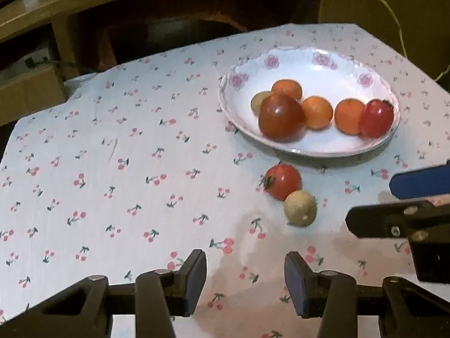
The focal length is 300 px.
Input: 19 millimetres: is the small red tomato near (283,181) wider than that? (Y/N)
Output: Y
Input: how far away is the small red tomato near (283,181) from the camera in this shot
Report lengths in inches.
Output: 9.0 inches
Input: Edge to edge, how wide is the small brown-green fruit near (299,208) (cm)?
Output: 2.5 centimetres
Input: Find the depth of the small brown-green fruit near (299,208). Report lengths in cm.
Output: 21.5 centimetres
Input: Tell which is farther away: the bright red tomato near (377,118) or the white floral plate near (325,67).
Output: The white floral plate
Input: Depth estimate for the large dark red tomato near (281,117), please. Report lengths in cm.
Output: 24.8 centimetres
